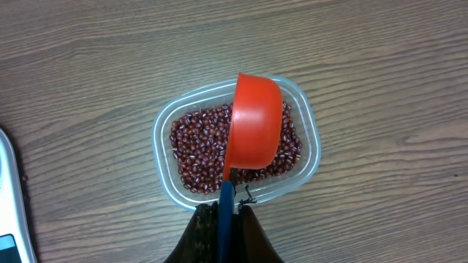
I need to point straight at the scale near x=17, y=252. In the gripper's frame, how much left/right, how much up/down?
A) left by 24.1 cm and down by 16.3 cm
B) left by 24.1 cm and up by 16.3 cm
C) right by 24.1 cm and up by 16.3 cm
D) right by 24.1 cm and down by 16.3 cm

A

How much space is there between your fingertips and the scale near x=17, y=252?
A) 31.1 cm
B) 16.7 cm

A

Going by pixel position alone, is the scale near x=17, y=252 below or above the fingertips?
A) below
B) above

A

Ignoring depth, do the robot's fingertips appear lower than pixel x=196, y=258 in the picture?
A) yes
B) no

B

